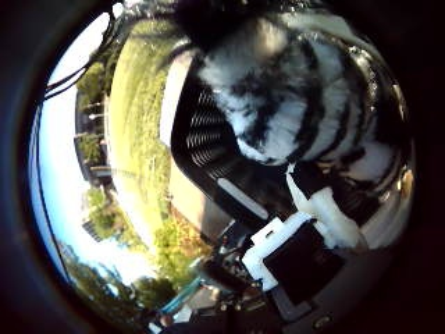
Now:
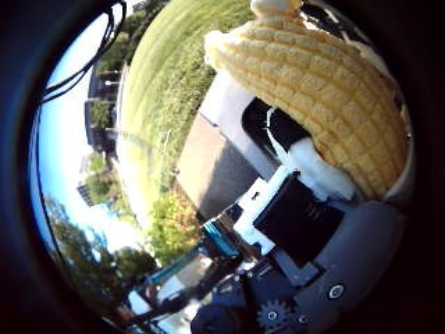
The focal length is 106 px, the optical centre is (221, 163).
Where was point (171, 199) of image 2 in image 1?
[172, 225]
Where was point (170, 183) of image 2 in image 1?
[167, 208]
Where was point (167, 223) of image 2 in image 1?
[172, 250]
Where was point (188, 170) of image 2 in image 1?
[181, 193]
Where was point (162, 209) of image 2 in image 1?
[164, 237]
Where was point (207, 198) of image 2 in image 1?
[207, 218]
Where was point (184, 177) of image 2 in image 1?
[178, 201]
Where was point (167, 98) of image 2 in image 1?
[145, 124]
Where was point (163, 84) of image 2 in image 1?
[139, 110]
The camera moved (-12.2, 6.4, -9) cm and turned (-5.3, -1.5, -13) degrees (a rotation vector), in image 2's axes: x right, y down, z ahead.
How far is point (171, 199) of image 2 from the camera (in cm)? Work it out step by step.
Same point in image 1: (172, 225)
Lens distortion: too large to triangulate
Depth by eye ≈ 195.3 cm
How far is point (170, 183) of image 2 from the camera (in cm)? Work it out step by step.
Same point in image 1: (167, 208)
Lens distortion: too large to triangulate
Depth by eye ≈ 226.8 cm
